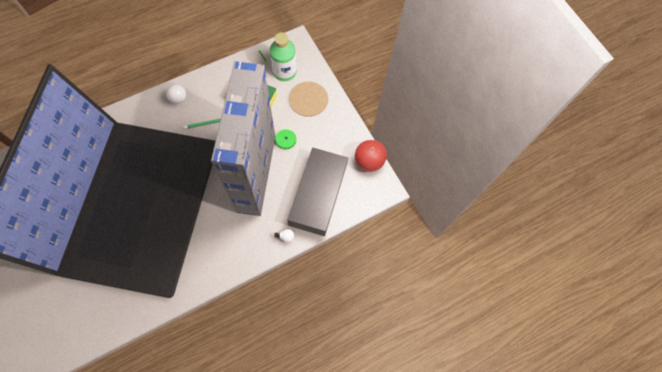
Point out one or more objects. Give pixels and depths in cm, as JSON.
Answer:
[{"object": "bulb", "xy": [285, 235], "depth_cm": 99.9}, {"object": "coaster", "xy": [308, 99], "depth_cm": 113.5}, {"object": "box", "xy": [245, 139], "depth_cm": 78.9}, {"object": "bottle", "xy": [283, 57], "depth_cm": 106.9}]

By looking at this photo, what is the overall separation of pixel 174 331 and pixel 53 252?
97.3cm

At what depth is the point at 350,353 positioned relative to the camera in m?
1.82

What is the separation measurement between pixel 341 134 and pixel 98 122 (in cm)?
52.0

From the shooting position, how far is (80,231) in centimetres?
100.0

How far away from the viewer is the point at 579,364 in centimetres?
183.9

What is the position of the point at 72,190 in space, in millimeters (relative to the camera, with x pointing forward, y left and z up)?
(980, 517, -10)

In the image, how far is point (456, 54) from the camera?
124.4cm

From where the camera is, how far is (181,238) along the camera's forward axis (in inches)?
39.45

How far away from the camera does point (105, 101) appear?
7.057 feet

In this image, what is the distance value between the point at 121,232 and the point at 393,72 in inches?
40.30

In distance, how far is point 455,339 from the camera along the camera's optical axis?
6.084 ft

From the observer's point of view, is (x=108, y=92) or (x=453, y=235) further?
(x=108, y=92)

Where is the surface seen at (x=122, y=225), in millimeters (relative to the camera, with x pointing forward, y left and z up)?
(1006, 429, -81)

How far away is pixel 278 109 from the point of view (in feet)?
3.70

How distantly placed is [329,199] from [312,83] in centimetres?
30.6

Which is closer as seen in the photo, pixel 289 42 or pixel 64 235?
pixel 64 235
